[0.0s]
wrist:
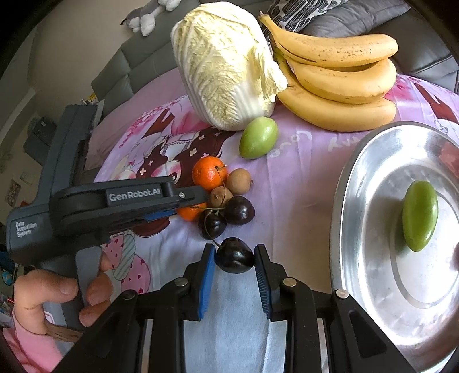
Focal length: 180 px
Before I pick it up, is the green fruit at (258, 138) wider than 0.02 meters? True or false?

true

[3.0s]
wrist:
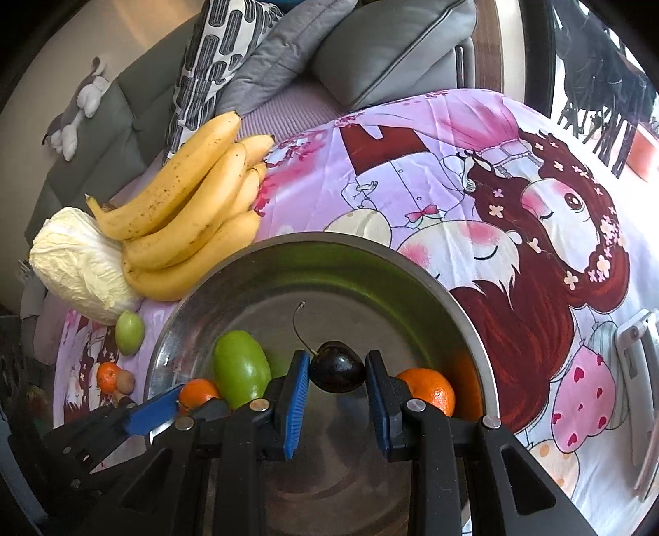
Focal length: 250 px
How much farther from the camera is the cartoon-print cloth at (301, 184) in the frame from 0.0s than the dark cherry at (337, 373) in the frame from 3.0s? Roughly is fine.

0.05 meters

